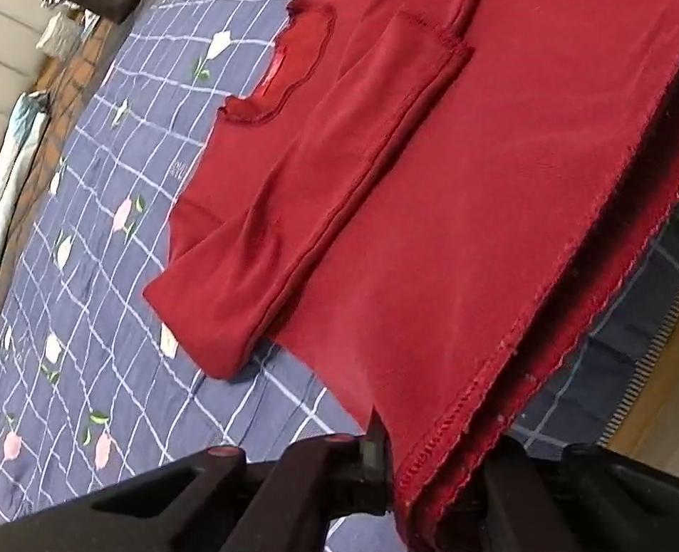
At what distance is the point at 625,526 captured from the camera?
2.41 inches

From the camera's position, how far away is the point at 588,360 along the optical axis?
24.1 centimetres

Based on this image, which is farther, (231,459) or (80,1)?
(80,1)

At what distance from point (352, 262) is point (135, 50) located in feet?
2.182

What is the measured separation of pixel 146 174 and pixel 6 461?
55.7 cm

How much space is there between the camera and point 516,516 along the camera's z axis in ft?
0.224

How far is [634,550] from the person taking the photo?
0.181 ft

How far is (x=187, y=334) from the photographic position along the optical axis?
41.5 centimetres

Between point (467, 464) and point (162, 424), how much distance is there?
44.1cm

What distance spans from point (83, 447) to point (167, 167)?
0.363m

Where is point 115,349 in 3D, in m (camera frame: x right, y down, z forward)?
(-0.265, 0.083, 0.574)

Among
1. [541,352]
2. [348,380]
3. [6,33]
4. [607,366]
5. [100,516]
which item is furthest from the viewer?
[6,33]

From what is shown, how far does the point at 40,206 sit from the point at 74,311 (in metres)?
0.345

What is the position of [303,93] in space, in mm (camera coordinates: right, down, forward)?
(-32, -150, 417)

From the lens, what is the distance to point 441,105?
31.8cm

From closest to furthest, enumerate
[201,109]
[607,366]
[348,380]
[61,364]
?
[607,366], [348,380], [201,109], [61,364]

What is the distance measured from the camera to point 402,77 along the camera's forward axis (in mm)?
335

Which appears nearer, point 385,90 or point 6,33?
point 385,90

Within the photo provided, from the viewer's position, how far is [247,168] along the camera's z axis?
44.2cm

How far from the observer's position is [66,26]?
1449 mm

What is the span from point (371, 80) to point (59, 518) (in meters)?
0.333

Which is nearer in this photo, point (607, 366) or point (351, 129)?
point (607, 366)

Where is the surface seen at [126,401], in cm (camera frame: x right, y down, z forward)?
(-23.5, 13.3, 53.1)
